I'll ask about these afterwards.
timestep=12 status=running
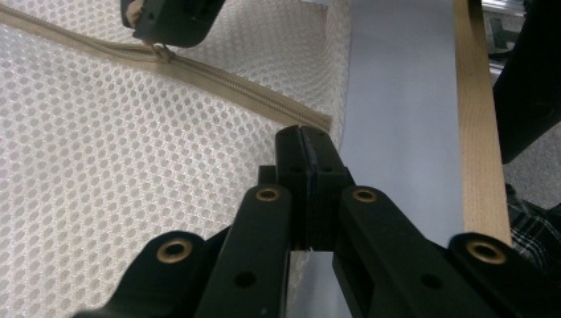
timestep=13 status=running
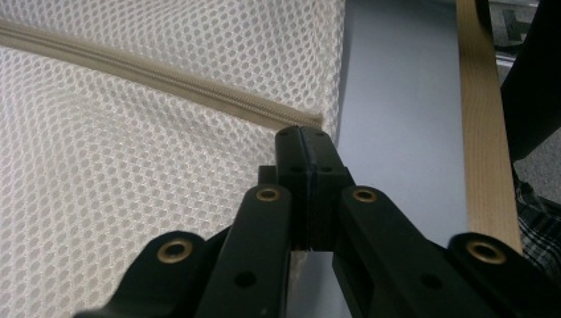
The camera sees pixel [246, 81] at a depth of fourteen centimetres.
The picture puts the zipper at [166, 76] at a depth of fourteen centimetres.
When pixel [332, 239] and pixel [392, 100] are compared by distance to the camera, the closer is pixel [332, 239].
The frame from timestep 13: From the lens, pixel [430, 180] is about eleven centimetres away.
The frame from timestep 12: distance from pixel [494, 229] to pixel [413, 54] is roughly nine centimetres
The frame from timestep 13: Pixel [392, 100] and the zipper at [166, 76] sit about eleven centimetres from each other.
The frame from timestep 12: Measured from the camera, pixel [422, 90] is fourteen centimetres away.
